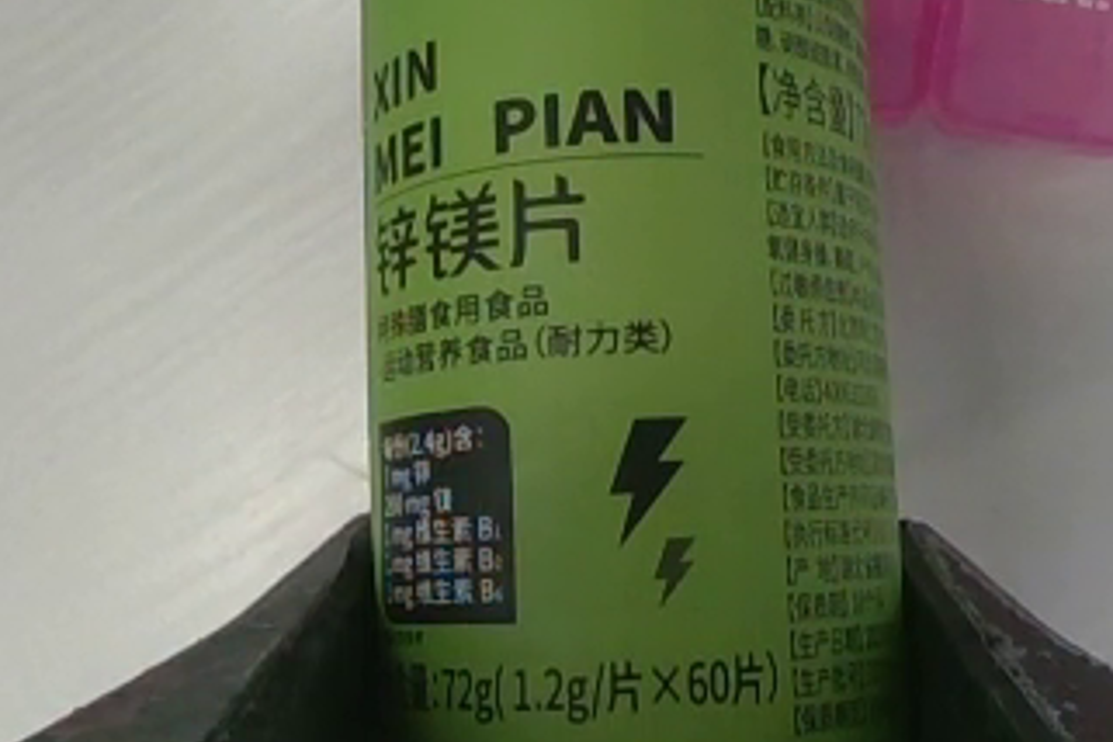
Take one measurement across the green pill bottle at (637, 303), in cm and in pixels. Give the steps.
True size ≈ 4.5 cm
Edge pixels: (368, 312), (878, 295)
Size in the image = √((878 - 368)² + (312 - 295)²) = 510 px
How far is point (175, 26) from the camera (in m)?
0.20
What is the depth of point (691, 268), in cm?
11.0
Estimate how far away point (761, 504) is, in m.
0.11
